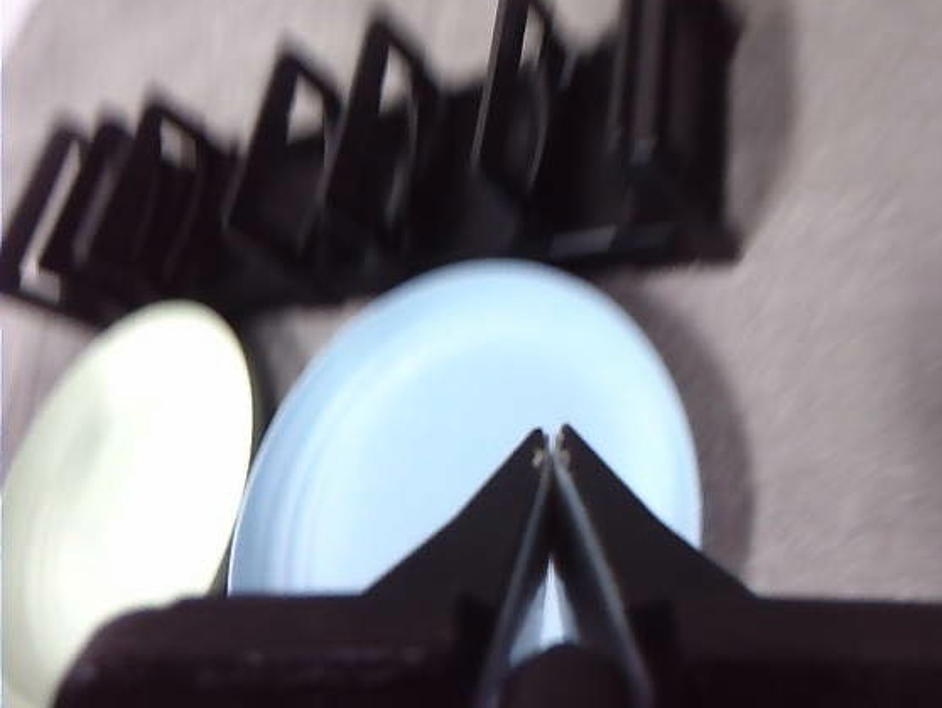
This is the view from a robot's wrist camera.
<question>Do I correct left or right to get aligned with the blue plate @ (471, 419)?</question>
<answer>left</answer>
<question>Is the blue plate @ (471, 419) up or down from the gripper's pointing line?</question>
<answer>down</answer>
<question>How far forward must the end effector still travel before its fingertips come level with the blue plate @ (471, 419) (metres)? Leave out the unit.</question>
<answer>0.152</answer>
